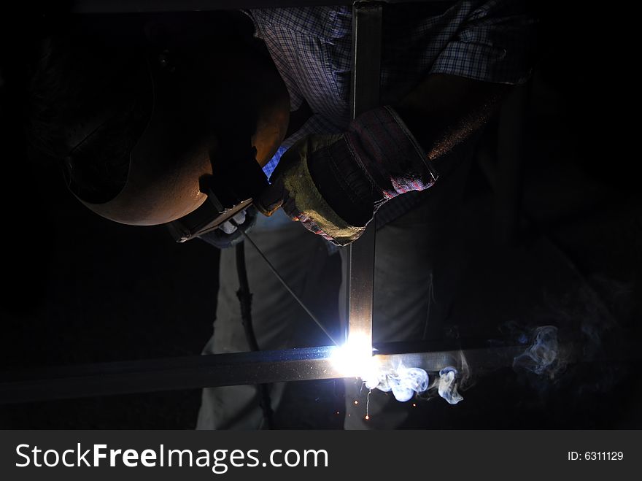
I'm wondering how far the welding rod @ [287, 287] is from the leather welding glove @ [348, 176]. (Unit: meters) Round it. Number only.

0.3

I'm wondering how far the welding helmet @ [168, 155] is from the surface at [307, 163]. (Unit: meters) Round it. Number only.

0.2

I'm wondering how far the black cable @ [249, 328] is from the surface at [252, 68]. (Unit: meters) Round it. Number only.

0.6

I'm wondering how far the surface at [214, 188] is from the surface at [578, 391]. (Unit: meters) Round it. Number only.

1.3

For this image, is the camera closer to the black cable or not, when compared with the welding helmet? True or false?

False

